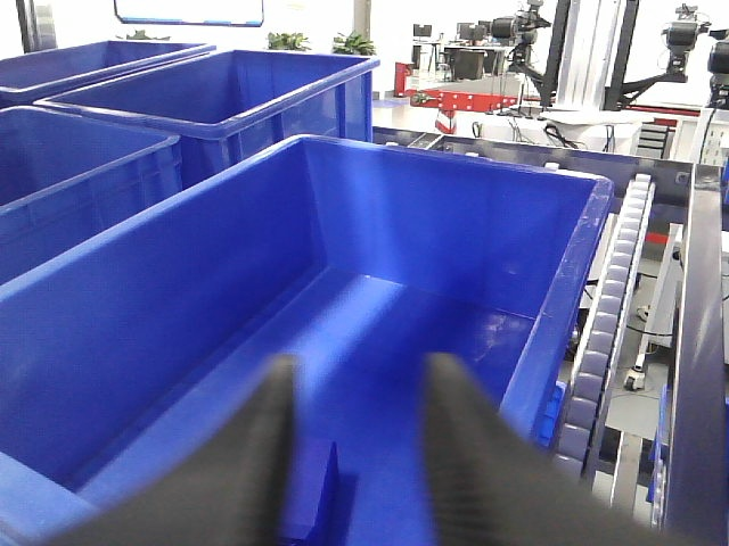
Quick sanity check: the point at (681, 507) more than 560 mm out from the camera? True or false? False.
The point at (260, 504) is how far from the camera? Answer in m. It's about 0.075 m away.
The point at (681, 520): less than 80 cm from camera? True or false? True.
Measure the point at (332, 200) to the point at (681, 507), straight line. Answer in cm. The distance is about 44.4 cm.
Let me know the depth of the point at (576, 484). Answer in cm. Depth: 7.9 cm.
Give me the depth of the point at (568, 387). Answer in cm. Roughly 47.3 cm.
